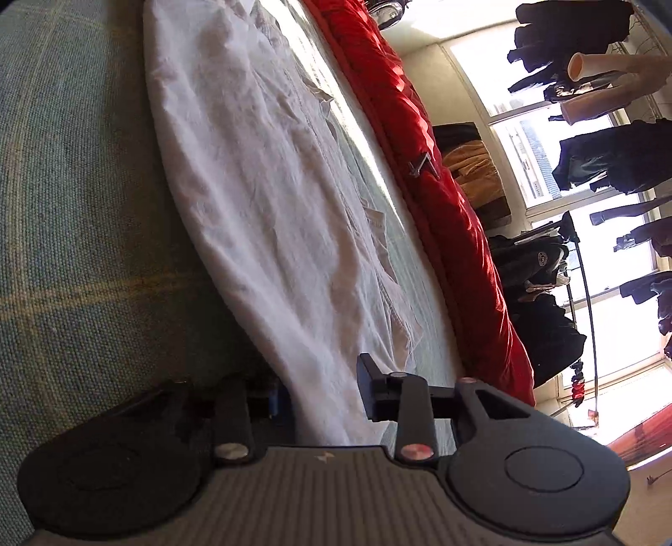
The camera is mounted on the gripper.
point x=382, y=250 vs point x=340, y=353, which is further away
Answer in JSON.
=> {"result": "point x=382, y=250"}
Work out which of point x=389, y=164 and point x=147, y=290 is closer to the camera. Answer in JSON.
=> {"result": "point x=147, y=290"}
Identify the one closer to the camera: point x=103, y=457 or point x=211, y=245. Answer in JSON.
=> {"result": "point x=103, y=457"}
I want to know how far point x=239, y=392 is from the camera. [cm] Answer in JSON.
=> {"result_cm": 8.5}
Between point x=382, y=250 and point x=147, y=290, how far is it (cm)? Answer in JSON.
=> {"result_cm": 29.1}
